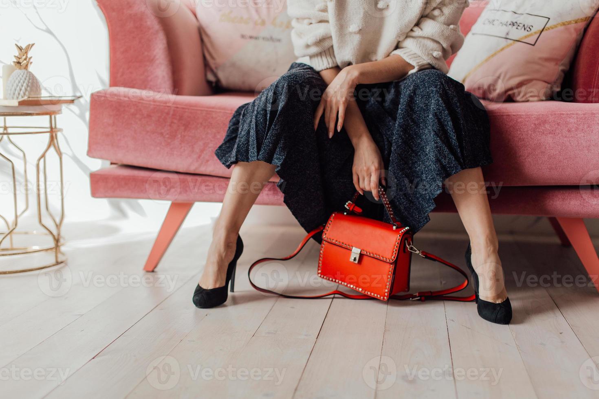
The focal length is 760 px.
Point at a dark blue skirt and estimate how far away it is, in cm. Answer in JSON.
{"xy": [393, 120], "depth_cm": 196.2}
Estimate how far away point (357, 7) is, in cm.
202.4
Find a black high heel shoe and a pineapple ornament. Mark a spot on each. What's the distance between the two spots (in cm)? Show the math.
Black high heel shoe: pixel (485, 305), depth ≈ 183.1 cm
Pineapple ornament: pixel (23, 76), depth ≈ 216.3 cm
Gap across the image ≈ 137.2 cm
Depth gap = 216.3 − 183.1 = 33.2 cm
Distance = √(gap across the image² + depth gap²) = √(137.2² + 33.2²) = 141.2 cm
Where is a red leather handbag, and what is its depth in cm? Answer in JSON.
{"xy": [368, 257], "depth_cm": 190.3}
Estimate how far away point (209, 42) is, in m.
2.544
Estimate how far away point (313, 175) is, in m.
1.960
